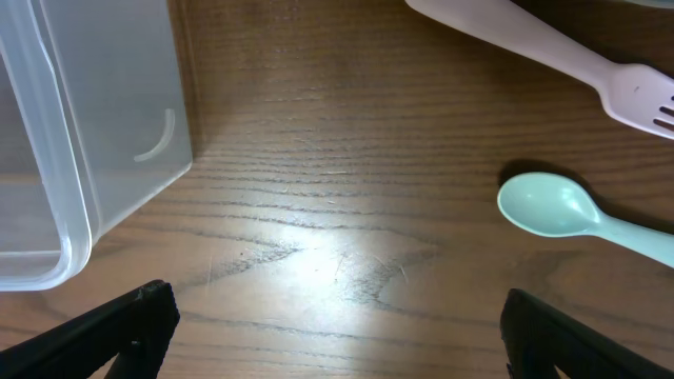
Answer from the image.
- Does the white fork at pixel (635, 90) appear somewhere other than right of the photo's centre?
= no
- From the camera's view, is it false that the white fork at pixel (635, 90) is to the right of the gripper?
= no
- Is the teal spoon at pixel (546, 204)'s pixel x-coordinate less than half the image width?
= no
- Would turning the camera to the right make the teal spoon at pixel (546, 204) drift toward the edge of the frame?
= no
